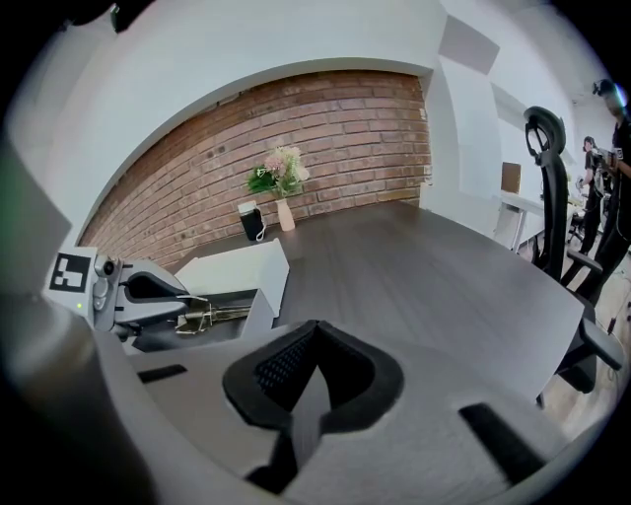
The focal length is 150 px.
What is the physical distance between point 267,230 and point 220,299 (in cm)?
50.3

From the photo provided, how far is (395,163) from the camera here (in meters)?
0.638

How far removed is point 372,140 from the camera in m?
0.593

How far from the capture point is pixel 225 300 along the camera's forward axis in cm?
22.1

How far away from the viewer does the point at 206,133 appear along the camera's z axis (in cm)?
52.5

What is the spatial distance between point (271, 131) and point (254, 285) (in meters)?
0.698

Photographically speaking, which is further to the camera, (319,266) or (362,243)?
(362,243)

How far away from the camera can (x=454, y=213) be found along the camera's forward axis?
1.353 ft

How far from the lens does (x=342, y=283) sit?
0.881 ft

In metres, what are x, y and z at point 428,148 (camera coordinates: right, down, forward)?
(0.592, -0.531, 0.597)

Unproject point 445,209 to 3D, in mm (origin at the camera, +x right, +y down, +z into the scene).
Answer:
(483, -144, 453)

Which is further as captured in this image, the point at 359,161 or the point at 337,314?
the point at 359,161

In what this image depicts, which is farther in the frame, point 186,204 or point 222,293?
point 186,204

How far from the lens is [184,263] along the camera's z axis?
0.556 meters

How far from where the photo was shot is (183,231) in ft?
2.404

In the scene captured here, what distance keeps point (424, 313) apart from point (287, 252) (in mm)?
368

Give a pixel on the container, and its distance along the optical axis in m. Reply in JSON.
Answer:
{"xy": [237, 268], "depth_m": 0.255}

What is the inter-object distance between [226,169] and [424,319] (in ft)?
2.921
